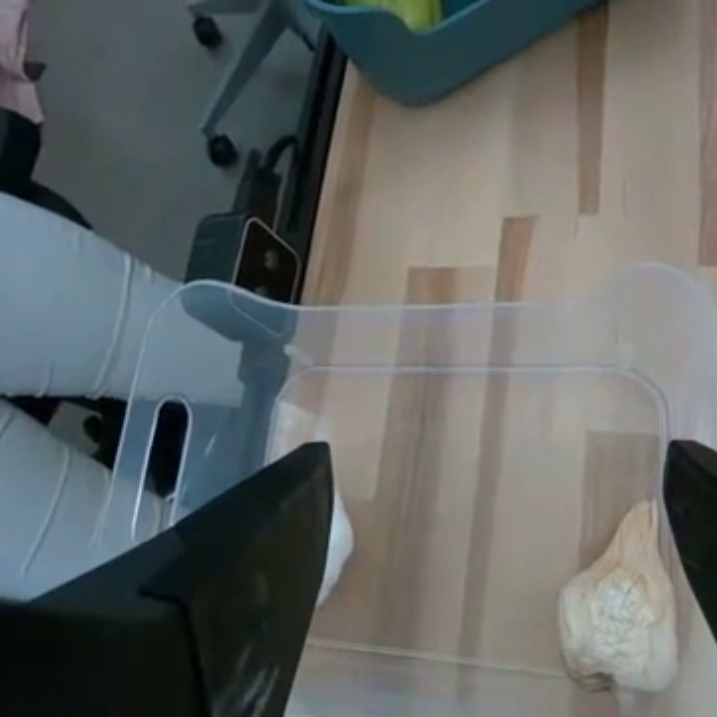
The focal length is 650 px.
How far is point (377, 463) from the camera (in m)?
0.286
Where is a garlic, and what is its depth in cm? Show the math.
Location: (616, 600)
Endpoints: (560, 595), (672, 595)
Apparent size = 672 − 560 = 112 px
Physical size ≈ 3.9 cm
Distance from the camera = focal length × physical size / apparent size = 650 × 3.9 / 112 = 22.6 cm
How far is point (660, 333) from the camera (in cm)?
27.2
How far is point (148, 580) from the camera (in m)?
0.062
